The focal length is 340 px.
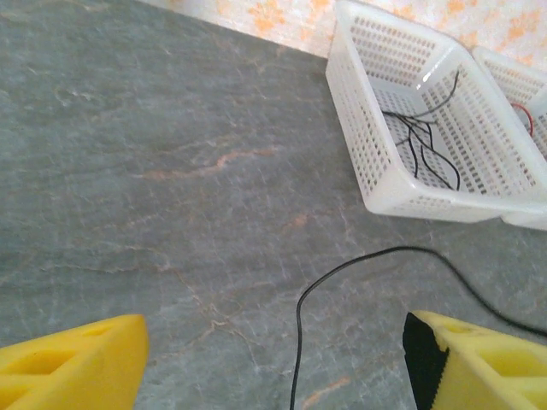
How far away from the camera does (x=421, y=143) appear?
55.1 centimetres

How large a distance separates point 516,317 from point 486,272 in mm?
63

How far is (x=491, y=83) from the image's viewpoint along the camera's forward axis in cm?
53.0

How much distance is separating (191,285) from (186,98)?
242 mm

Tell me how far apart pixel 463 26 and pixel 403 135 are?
22.6 cm

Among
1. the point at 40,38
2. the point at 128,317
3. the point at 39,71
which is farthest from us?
the point at 40,38

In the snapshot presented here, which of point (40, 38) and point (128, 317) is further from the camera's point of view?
point (40, 38)

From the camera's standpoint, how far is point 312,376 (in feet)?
0.987

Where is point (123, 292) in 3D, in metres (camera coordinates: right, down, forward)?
(-0.123, 0.073, 0.281)

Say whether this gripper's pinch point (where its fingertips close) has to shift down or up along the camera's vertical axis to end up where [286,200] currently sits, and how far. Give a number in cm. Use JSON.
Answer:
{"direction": "up", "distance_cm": 4.1}

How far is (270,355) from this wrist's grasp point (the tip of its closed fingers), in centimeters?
22.6

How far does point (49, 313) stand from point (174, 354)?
101 mm

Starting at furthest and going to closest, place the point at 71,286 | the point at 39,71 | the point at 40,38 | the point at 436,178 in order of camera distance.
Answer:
1. the point at 436,178
2. the point at 40,38
3. the point at 39,71
4. the point at 71,286

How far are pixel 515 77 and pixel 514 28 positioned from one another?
0.101 m

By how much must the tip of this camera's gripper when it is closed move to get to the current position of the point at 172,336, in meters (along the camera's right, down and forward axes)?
(-0.082, 0.074, 0.183)

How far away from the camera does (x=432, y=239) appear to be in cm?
45.1

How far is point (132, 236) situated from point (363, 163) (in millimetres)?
282

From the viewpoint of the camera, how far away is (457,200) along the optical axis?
33.8 cm

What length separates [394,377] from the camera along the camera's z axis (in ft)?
1.078

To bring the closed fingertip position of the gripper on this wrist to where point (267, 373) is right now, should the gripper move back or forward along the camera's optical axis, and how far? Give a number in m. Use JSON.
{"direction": "forward", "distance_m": 0.195}

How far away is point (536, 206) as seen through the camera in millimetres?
385

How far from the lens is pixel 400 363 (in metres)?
0.339

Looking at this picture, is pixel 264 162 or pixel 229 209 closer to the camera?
pixel 229 209

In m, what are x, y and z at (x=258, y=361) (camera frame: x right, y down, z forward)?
(-0.009, 0.136, 0.291)

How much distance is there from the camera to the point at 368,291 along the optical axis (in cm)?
37.0

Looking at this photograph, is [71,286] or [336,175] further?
[336,175]

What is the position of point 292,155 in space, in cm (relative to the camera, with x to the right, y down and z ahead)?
(3.0, -6.5, 43.7)
